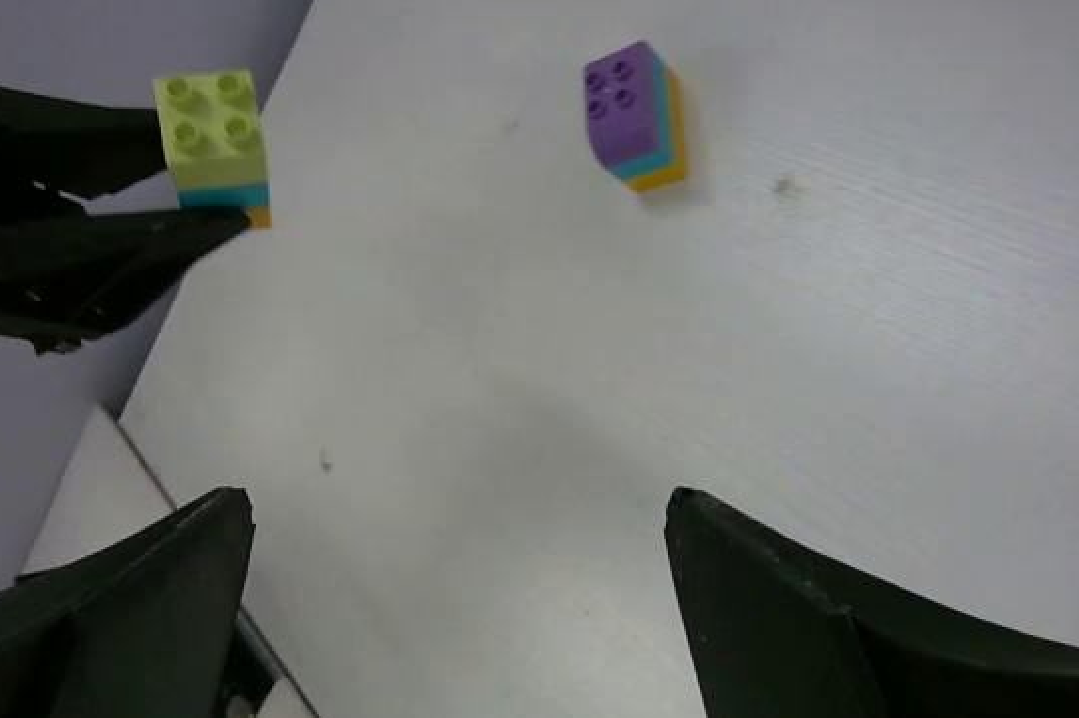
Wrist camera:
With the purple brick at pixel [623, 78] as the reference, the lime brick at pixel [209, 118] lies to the left in the picture.
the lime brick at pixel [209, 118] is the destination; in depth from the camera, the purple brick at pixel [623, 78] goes closer
